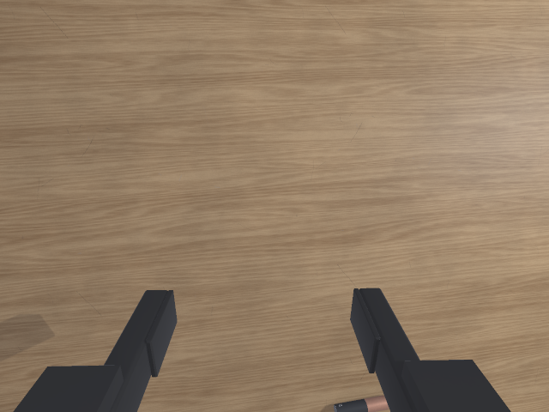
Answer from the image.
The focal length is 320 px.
gripper lateral delta to the battery - Right 3.1 inches.
sideways offset of the spot at [326, 98] from fingertips - Right 1.9 inches.
the battery z-depth - 10.4 inches.
